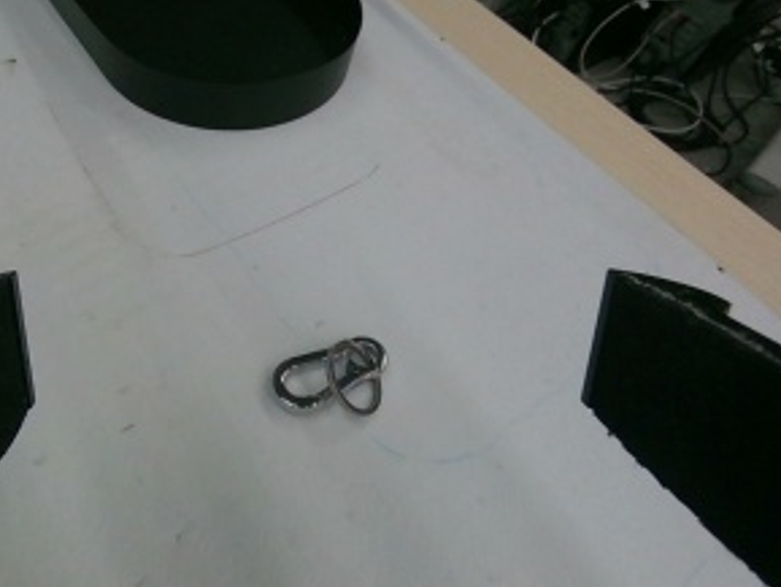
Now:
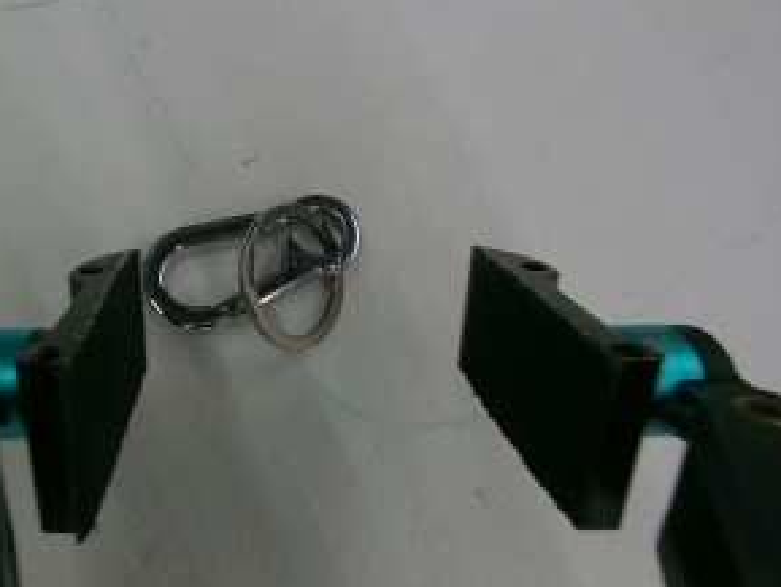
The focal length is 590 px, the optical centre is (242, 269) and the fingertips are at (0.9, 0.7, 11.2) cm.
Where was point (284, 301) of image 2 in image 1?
[352, 392]
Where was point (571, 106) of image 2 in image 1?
[496, 281]
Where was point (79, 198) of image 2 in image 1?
[232, 347]
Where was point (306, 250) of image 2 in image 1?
[359, 364]
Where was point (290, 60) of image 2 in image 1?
[335, 270]
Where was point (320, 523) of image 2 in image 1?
[388, 520]
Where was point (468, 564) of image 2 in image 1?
[482, 542]
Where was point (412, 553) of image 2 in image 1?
[446, 537]
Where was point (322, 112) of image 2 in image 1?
[356, 295]
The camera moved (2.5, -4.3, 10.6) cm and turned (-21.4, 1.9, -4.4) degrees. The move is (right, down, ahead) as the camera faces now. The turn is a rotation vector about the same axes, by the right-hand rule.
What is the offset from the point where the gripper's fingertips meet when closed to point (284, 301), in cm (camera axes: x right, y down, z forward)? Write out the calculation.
Match in image 1: (352, 392)
Lens distortion: small
With the camera's turn undone = (352, 392) rotated by (21.4, -1.9, 4.4) degrees = (330, 176)
Shift in y = 176 - 301 = -125 px
Pixels from centre = 176 - 269 = -93 px
Depth = (focal length · move down - pixels from centre · move ahead) / shift = (590 · (-4.3) - (-93) · 10.6) / (-125) = (-2537 - (-985.8)) / (-125) = -1551.2 / (-125) = 12.4 cm
Right of the camera = (x - centre x) · depth / focal length = (284 - 242) · 12.4 / 590 = 0.9 cm
Down from the camera = (y - centre y) · depth / focal length = (301 - 269) · 12.4 / 590 = 0.7 cm
From the fingertips = (right, down, depth) - fingertips = (0.9, 0.7, 12.4) - (0.9, 0.7, 11.2) = (0.0, 0.0, 1.2) cm
If I closed now, would that point be between the fingertips? maybe
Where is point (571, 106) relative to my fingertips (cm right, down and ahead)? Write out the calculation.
Match in image 1: (496, 281)
Lens distortion: small
With the camera's turn undone = (496, 281) rotated by (21.4, -1.9, 4.4) degrees = (494, 74)
Shift in x = 494 - 571 = -77 px
Pixels from centre = 494 - 242 = 252 px
Depth = (focal length · move right - pixels from centre · move ahead) / shift = (590 · 2.5 - 252 · 10.6) / (-77) = (1475 - 2671.2) / (-77) = -1196.2 / (-77) = 15.5 cm
Right of the camera = (x - centre x) · depth / focal length = (571 - 242) · 15.5 / 590 = 8.6 cm
Down from the camera = (y - centre y) · depth / focal length = (106 - 269) · 15.5 / 590 = -4.3 cm
From the fingertips = (right, down, depth) - fingertips = (8.6, -4.3, 15.5) - (0.9, 0.7, 11.2) = (7.7, -5.0, 4.3) cm
If I closed now, would that point be between the fingertips? no
